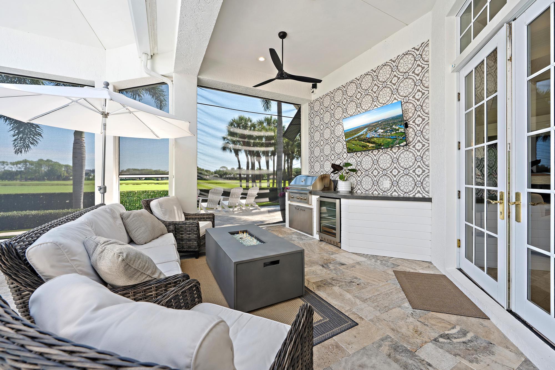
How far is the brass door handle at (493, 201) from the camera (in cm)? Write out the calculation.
Edges: (501, 191), (501, 219)
True size ≈ 26.1 cm
Apparent size = 219 - 191 = 28 px
Focal length ≈ 220 px
Distance = focal length * true size / apparent size = 220 * 26.1 / 28 = 205.1 cm
